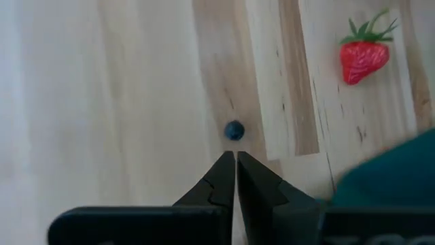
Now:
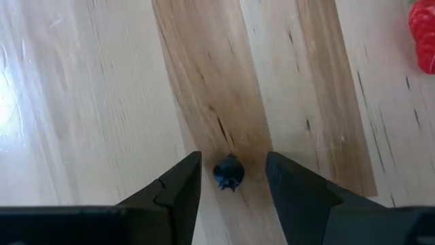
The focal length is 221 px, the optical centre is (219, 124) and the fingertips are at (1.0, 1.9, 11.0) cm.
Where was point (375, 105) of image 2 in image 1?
[321, 99]
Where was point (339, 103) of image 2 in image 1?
[302, 95]
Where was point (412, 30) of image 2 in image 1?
[341, 60]
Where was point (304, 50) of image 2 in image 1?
[284, 62]
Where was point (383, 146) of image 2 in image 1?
[324, 123]
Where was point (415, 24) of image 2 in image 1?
[342, 57]
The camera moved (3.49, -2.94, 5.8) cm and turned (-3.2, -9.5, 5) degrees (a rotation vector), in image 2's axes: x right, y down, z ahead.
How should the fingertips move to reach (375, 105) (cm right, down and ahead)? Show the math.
Match in image 1: (321, 99)
Lens distortion: small
With the camera's turn undone = (321, 99) rotated by (3.2, 9.5, -5) degrees = (367, 72)
Disparity in y = 72 - 105 = -33 px
Pixels from centre = 72 - 124 = -52 px
Depth = (focal length × move down - pixels from centre × move ahead) / disparity = (221 × (-2.94) - (-52) × 5.8) / (-33) = (-649.74 - (-301.6)) / (-33) = -348.14 / (-33) = 10.5 cm
Right of the camera = (x - centre x) × depth / focal length = (375 - 219) × 10.5 / 221 = 7.4 cm
Down from the camera = (y - centre y) × depth / focal length = (105 - 124) × 10.5 / 221 = -0.9 cm
From the fingertips = (right, down, depth) - fingertips = (7.4, -0.9, 10.5) - (1.0, 1.9, 11.0) = (6.4, -2.8, -0.5) cm
Between the fingers? no
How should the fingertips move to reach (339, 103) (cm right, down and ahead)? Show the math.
Match in image 1: (302, 95)
Lens distortion: small
With the camera's turn undone = (302, 95) rotated by (3.2, 9.5, -5) degrees = (344, 70)
Disparity in y = 70 - 103 = -33 px
Pixels from centre = 70 - 124 = -54 px
Depth = (focal length × move down - pixels from centre × move ahead) / disparity = (221 × (-2.94) - (-54) × 5.8) / (-33) = (-649.74 - (-313.2)) / (-33) = -336.54 / (-33) = 10.2 cm
Right of the camera = (x - centre x) × depth / focal length = (339 - 219) × 10.2 / 221 = 5.5 cm
Down from the camera = (y - centre y) × depth / focal length = (103 - 124) × 10.2 / 221 = -1.0 cm
From the fingertips = (right, down, depth) - fingertips = (5.5, -1.0, 10.2) - (1.0, 1.9, 11.0) = (4.5, -2.9, -0.8) cm
Between the fingers? no
